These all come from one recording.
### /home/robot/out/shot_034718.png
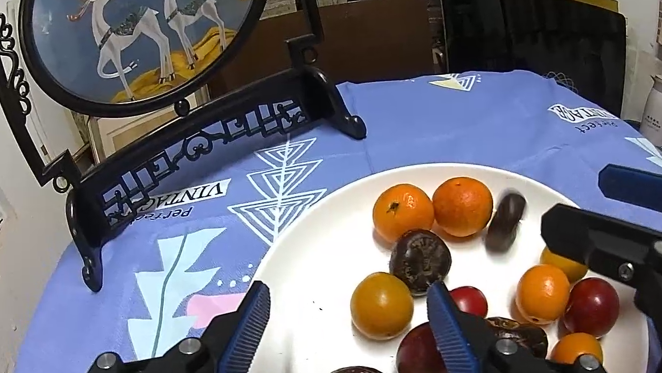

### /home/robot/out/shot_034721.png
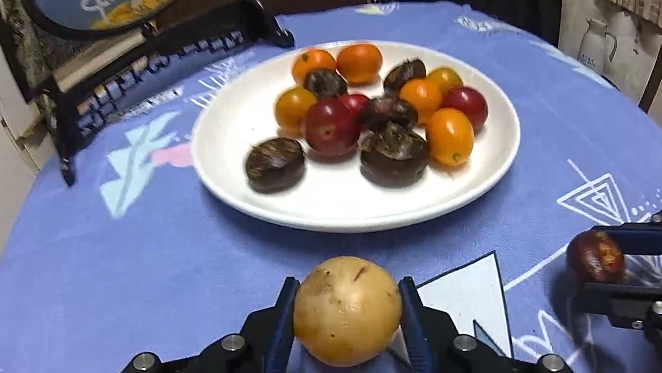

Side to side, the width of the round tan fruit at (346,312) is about 3.8 cm.
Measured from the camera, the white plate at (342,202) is 18.7 cm away.
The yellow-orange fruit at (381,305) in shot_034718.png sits 15.2 cm from the camera.
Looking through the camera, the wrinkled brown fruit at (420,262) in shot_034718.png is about 17.5 cm away.
